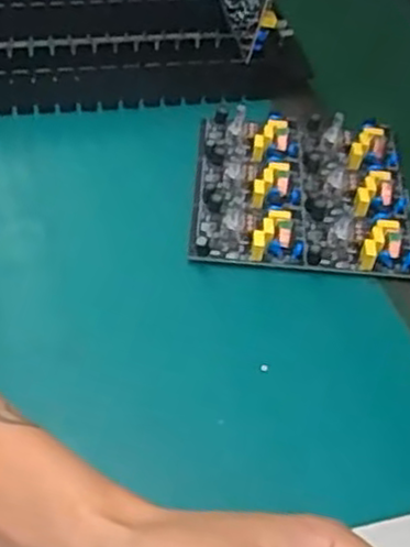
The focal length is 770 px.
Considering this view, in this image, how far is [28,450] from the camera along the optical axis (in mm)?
283

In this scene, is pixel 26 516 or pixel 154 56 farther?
pixel 154 56

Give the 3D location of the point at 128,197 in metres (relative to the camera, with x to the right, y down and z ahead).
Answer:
(-0.048, -0.047, 0.481)

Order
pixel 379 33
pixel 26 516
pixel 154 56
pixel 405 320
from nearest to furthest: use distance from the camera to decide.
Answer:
pixel 26 516
pixel 405 320
pixel 154 56
pixel 379 33

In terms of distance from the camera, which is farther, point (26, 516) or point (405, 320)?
point (405, 320)

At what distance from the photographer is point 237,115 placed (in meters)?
0.519

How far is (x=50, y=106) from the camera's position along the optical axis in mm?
544

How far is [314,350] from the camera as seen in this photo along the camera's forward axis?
41.3 cm

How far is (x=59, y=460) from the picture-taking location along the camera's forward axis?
28.1 centimetres

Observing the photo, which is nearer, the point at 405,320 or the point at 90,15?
the point at 405,320

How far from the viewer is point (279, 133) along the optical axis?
1.694 feet

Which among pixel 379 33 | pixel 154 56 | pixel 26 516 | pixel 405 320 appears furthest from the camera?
pixel 379 33

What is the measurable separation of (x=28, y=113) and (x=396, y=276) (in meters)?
0.279

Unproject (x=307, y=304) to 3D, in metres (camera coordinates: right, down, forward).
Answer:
(0.056, 0.017, 0.434)

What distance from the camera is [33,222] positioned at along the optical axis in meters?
0.469

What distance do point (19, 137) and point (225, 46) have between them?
167 mm

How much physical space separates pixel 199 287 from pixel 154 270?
0.029 metres

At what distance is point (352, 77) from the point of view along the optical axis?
67.0cm

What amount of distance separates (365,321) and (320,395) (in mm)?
56

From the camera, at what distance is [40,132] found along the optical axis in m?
0.532

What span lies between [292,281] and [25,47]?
26.8 centimetres

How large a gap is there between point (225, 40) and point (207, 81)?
0.151 ft

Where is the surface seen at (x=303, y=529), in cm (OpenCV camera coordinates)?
(3.3, 8.5, 25.7)
